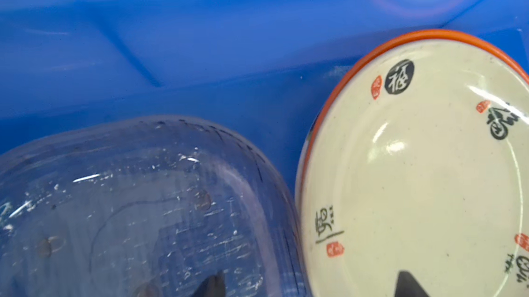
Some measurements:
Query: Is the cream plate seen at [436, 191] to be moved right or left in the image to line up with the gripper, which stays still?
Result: left
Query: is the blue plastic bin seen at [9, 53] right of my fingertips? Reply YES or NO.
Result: NO
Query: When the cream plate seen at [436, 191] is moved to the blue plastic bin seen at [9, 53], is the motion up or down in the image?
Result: up
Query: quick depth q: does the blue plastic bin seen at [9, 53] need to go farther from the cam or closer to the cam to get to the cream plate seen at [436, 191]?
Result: farther
